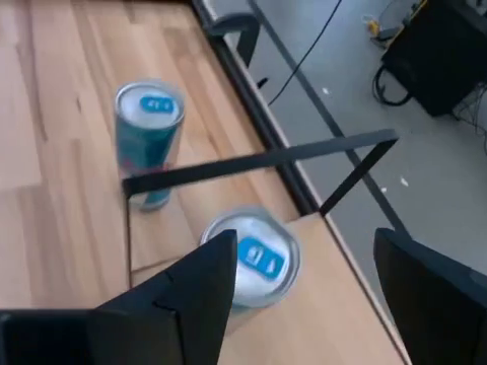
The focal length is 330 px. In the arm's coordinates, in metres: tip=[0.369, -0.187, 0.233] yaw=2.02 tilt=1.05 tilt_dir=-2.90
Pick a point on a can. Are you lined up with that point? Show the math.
Can: pixel (268, 264)
Where the gripper would land if it went straight down: (253, 302)
Error right in the picture ≈ 0.005 m
Error up in the picture ≈ 0.020 m
Picture right, in the arm's axes = (cos(yaw), sin(yaw)) = (cos(2.02), sin(2.02)) = (-0.434, 0.901)
Picture up, in the arm's axes = (-sin(yaw), cos(yaw)) = (-0.901, -0.434)
Move = error right * picture right + error up * picture up = 0.005 * (-0.434, 0.901) + 0.020 * (-0.901, -0.434) = (-0.020, -0.004) m
Target = tip + move = (0.369, -0.187) + (-0.020, -0.004) = (0.349, -0.191) m
Distance to move = sqrt((-0.020)^2 + (-0.004)^2) = 0.02040 m
Lined up (within 0.02 m)? 0.02040 >= 0.02, so no
